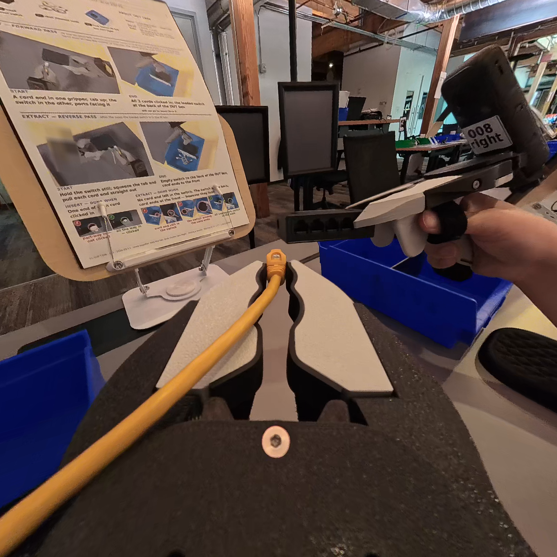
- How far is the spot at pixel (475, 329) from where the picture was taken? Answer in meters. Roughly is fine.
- 0.31 m.
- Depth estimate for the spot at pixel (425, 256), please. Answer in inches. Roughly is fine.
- 20 in.
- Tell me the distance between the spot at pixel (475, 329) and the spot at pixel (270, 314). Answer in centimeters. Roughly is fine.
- 31 cm.
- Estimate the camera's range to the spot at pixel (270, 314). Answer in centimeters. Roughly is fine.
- 45 cm.
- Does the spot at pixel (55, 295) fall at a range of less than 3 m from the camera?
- Yes.
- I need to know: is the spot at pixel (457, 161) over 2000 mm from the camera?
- Yes.
